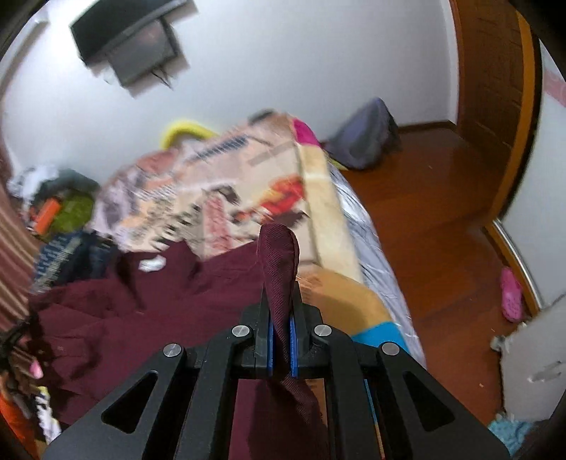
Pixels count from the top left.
Of the two, the point at 297,228 and the point at 386,89, the one nearest the camera is the point at 297,228.
Of the point at 461,261 and the point at 352,228, the one in front from the camera's view is the point at 352,228.
Measured in 3D, the distance from the point at 297,228 to the point at 113,150 is 1527 mm.
In camera coordinates, the point at 106,213 has a depth of 530 mm.
Along the camera's viewing axis, the point at 113,150 is 1138 mm out.
The z-distance from the camera to the point at 276,203 is 453 mm.
The straight-line distance between the point at 106,213 and the point at 461,261 is 1343 mm.
